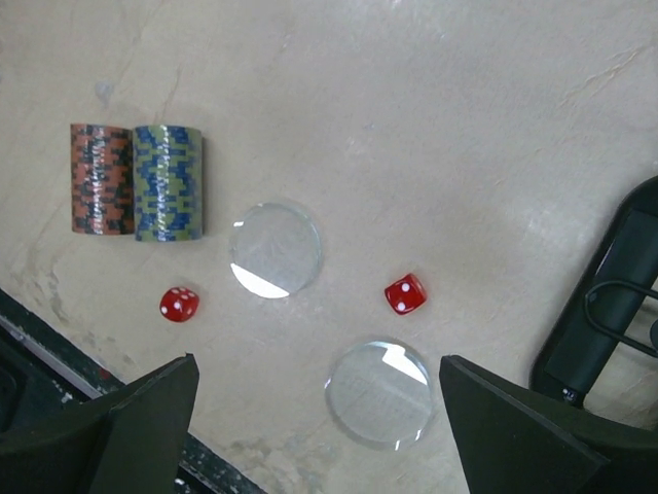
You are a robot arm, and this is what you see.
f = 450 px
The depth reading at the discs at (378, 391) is 26.4 cm.
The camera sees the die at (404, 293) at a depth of 23.8 cm.
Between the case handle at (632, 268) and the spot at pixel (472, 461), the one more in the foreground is the spot at pixel (472, 461).
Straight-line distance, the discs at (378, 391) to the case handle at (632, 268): 14.7 cm.
